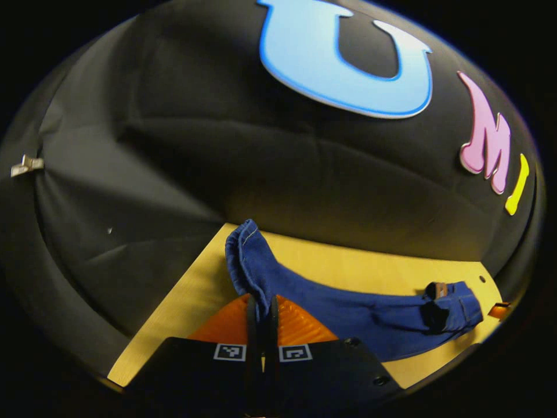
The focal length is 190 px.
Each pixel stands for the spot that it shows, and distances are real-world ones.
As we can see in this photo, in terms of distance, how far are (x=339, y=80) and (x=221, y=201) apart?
324mm

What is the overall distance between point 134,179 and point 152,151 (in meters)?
0.076

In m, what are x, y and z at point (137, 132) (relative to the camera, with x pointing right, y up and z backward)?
(-0.259, 0.165, -0.244)

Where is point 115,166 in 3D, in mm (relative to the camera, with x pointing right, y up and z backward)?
(-319, 98, -253)

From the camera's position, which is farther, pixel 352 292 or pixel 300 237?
pixel 300 237

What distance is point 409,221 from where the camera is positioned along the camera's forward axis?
1.098 ft

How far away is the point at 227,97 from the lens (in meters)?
0.209

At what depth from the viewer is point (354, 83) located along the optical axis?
0.175 m

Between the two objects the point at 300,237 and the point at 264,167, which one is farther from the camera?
the point at 300,237

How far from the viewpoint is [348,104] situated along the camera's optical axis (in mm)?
196

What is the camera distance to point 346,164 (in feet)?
0.881

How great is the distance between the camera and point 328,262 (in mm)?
380

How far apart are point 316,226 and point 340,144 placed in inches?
8.02

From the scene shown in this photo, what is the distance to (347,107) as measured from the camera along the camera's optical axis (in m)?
0.200

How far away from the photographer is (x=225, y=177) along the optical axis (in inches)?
12.48

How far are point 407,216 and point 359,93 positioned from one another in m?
0.287

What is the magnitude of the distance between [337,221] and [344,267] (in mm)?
118

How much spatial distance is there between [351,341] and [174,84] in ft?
1.216

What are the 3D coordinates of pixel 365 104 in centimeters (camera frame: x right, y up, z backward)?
(12.0, 15.9, -19.2)

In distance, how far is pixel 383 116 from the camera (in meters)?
0.197
